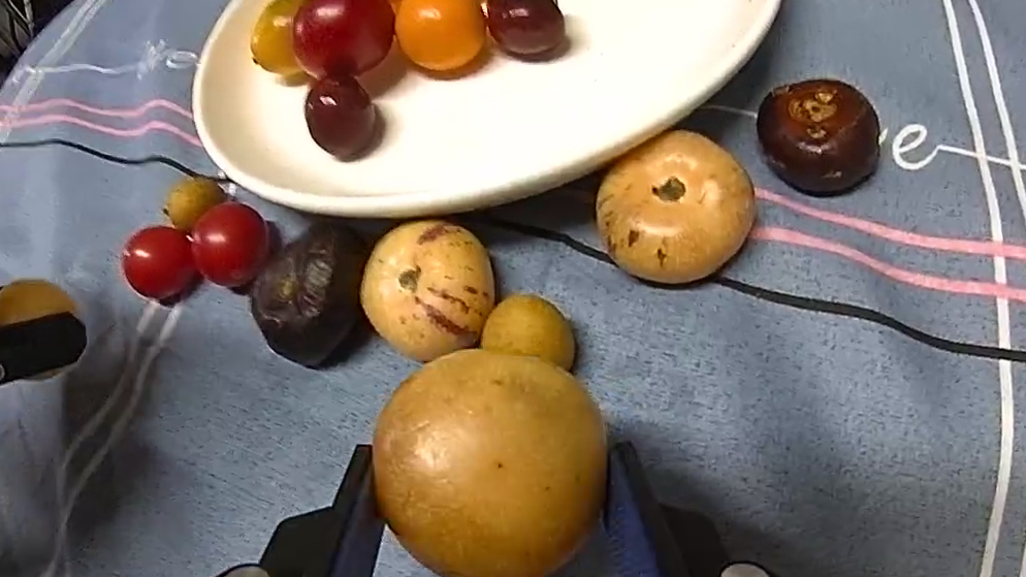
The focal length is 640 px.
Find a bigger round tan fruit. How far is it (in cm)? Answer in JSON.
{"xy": [486, 444], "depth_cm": 10.3}
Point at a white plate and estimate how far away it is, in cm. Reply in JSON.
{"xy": [659, 29], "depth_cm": 22.3}
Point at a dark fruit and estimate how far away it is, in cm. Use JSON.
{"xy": [819, 127], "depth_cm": 17.3}
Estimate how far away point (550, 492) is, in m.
0.102
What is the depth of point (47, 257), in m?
0.281
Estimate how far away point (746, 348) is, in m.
0.165
